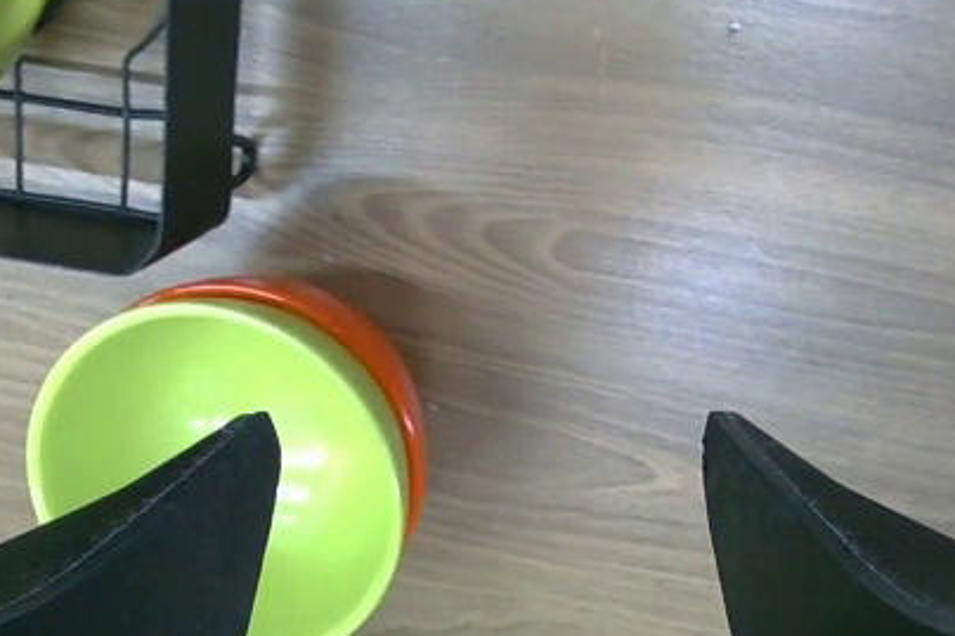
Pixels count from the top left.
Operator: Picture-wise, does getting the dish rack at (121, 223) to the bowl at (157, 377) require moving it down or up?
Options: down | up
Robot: down
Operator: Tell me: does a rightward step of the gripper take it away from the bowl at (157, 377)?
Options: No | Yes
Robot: Yes
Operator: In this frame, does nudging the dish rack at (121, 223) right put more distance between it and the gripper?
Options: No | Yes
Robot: No
